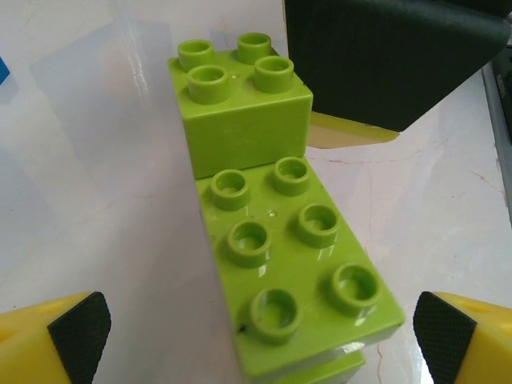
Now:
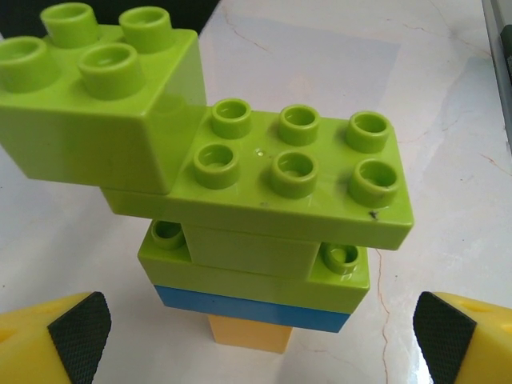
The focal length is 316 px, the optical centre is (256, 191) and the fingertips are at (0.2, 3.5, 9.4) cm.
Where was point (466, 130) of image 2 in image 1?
[458, 148]
